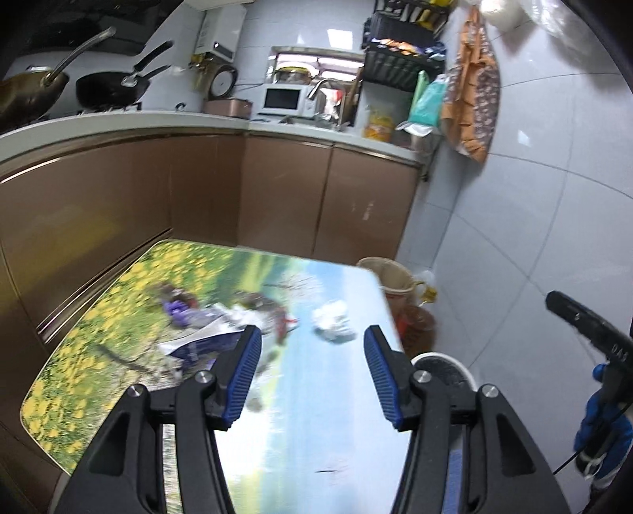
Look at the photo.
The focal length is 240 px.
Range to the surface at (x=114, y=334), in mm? Estimated at 290mm.
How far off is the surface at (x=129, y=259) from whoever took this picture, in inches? That's 21.2in.
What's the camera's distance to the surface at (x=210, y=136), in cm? About 78.8cm from the camera.
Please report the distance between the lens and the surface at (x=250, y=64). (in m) Somewhere near 1.310m.
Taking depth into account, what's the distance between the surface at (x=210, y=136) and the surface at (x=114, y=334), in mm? That's roughly 798mm.
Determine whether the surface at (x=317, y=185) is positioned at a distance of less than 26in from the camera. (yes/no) no
